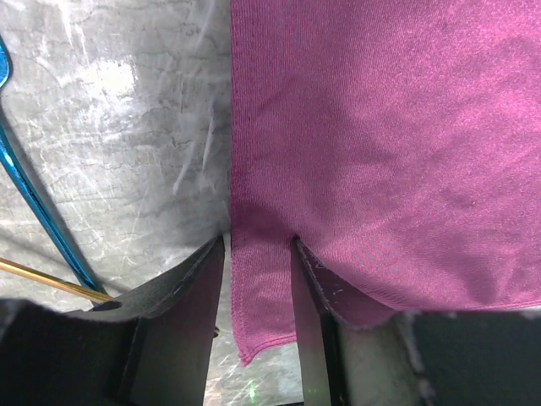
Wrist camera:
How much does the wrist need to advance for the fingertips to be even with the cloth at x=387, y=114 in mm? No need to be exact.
The cloth: 22 mm.
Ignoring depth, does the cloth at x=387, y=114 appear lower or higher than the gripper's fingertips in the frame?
The cloth at x=387, y=114 is higher in the frame.
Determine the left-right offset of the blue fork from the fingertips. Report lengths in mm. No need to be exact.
Probably 76 mm to the left.
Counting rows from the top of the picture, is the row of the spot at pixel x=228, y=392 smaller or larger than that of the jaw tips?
The row number is larger for the spot at pixel x=228, y=392.
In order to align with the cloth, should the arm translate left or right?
Looks like right.
